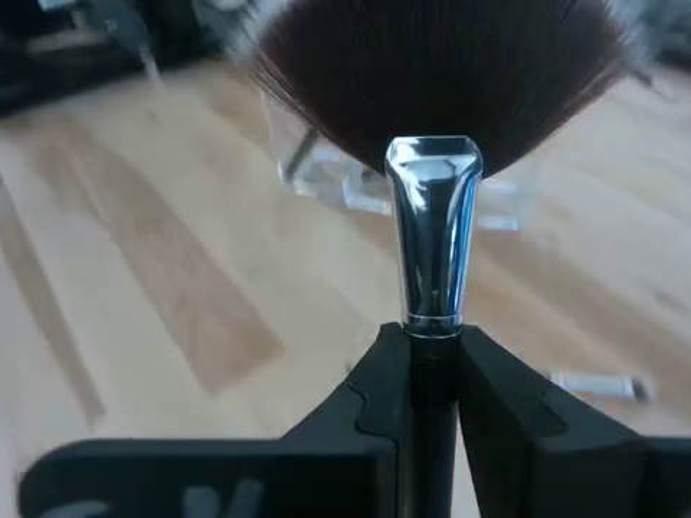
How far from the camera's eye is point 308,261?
0.305 meters

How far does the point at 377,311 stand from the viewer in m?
0.271

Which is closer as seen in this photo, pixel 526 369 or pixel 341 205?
pixel 526 369

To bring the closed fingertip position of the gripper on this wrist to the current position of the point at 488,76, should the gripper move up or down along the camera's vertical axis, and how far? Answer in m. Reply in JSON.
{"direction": "up", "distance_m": 0.055}

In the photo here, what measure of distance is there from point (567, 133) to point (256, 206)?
265 mm

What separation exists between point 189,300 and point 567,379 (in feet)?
0.720

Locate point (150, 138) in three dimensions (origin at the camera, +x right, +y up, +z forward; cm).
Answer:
(-17.0, 10.6, 42.6)

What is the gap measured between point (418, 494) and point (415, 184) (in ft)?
0.212

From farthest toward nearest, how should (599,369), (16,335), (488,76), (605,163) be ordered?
(605,163) > (16,335) > (599,369) > (488,76)

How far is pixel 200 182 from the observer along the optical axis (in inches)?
14.78

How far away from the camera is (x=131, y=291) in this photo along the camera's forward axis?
11.84 inches

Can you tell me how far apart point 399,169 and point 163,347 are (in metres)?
0.221

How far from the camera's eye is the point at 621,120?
0.390 metres

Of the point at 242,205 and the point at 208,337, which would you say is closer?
the point at 208,337

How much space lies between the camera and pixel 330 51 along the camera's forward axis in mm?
96

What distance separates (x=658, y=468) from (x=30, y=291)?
352mm

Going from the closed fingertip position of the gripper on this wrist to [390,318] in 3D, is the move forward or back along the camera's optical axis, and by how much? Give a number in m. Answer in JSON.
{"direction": "forward", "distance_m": 0.160}

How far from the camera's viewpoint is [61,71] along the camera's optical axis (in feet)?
1.571

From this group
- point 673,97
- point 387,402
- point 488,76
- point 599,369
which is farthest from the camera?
point 673,97

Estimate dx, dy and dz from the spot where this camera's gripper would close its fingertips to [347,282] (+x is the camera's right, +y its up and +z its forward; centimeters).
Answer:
(-1.9, 0.4, 18.2)

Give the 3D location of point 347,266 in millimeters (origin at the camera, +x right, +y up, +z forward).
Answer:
(2, -5, 298)

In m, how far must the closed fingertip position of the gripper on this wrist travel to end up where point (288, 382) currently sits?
0.153

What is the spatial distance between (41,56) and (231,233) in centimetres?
30.7

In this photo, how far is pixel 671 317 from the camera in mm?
246

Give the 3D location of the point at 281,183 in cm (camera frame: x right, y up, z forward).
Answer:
(-4.8, 5.8, 36.5)

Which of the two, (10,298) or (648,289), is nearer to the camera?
(648,289)

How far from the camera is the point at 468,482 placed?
20.1 centimetres
